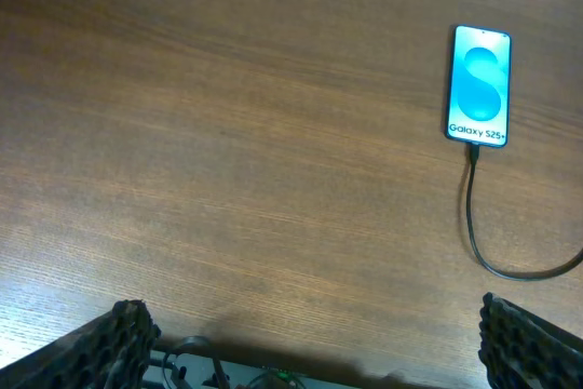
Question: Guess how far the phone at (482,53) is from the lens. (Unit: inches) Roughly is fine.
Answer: Depth: 17in.

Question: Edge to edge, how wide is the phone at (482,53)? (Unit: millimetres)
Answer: It's about 74mm across.

